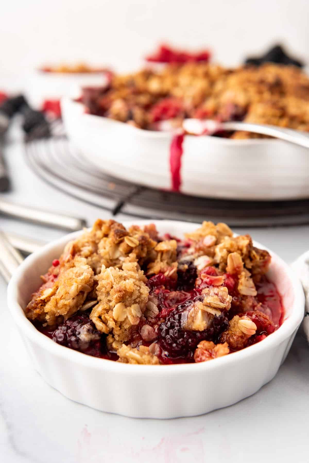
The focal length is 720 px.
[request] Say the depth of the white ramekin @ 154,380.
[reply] Along the camera's viewing axis, the white ramekin @ 154,380 is 27.9 centimeters out.
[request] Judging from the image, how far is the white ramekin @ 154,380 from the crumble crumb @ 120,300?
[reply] The crumble crumb @ 120,300 lies at a distance from the white ramekin @ 154,380 of about 4.1 centimeters.
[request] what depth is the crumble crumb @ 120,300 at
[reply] From the lens, the crumble crumb @ 120,300 is about 30.5 centimeters away.
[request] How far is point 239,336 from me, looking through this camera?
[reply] The z-distance from the camera to point 239,336 is 29.7 centimeters.
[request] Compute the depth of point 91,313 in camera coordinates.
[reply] Looking through the camera, point 91,313 is about 31.1 centimeters away.
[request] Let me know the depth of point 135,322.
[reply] Seen from the camera, point 135,322 lies at a depth of 30.2 centimeters.
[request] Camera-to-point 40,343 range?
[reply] The depth of point 40,343 is 29.2 centimeters.
